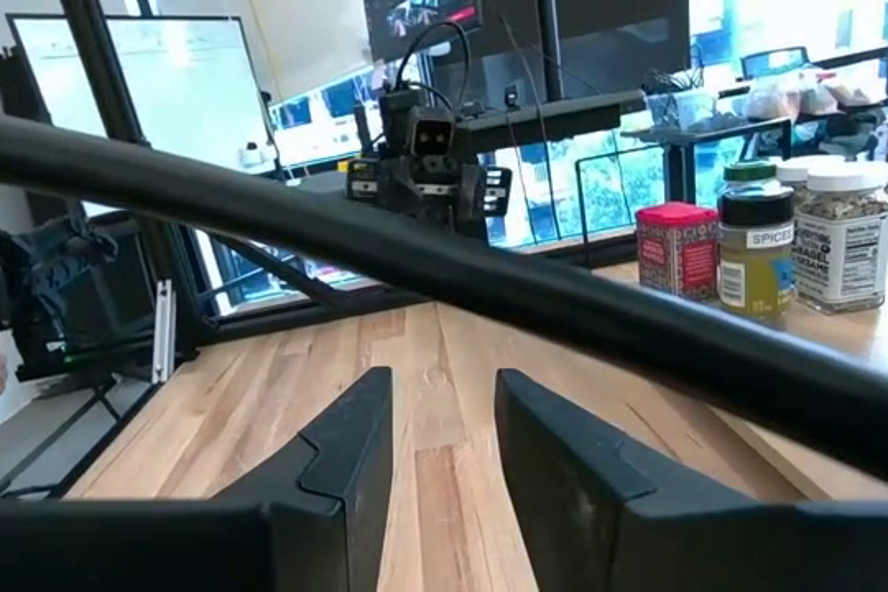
* **gripper line to the pale lid near (x=834, y=178), vertical (wrist cam):** 5 millimetres up
* **end effector tip to the jar near (x=844, y=214) distance:** 422 millimetres
* **the pale lid near (x=834, y=178) lateral side relative to the gripper:** right
* **the pale lid near (x=834, y=178) approach depth from fingertips:** 294 millimetres
